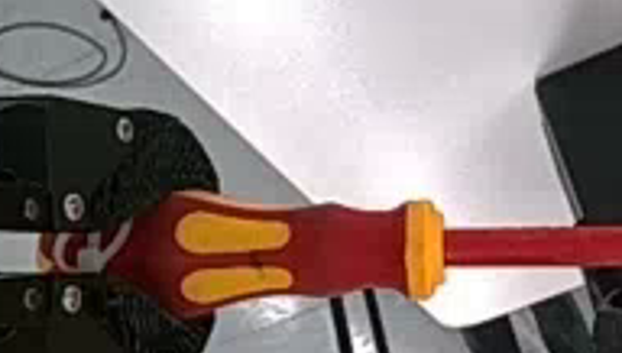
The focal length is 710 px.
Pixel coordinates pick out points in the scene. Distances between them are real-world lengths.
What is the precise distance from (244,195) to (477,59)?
138.4 centimetres

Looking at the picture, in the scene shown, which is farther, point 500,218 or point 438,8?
point 500,218

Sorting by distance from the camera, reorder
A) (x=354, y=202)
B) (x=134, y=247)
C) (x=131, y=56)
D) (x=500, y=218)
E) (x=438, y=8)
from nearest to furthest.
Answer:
(x=134, y=247), (x=438, y=8), (x=354, y=202), (x=500, y=218), (x=131, y=56)

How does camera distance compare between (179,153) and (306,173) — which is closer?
(179,153)

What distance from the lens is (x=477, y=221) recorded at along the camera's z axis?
0.54 m

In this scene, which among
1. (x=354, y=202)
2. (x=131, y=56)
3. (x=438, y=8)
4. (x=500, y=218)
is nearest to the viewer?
(x=438, y=8)

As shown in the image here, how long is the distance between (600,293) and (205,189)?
0.23m

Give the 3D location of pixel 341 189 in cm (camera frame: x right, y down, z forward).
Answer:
(2.2, 0.9, 47.5)

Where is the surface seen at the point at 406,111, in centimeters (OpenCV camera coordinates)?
(5.8, -3.8, 42.0)

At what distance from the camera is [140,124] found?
0.536 ft

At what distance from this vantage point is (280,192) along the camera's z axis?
177.3cm

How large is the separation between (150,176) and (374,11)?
217mm

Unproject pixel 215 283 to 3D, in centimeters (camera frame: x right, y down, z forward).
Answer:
(-2.2, 2.6, 17.0)

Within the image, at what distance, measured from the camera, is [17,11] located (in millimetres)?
1238

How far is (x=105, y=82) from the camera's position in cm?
139.3

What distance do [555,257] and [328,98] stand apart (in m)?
0.25

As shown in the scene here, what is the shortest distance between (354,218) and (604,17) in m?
0.28

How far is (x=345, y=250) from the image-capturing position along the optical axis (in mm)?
170

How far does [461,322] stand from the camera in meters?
0.70

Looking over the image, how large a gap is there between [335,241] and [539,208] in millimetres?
406

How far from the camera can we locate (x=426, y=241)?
0.16 metres

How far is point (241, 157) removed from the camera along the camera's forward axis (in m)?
1.64

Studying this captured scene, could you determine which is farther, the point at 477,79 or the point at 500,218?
the point at 500,218
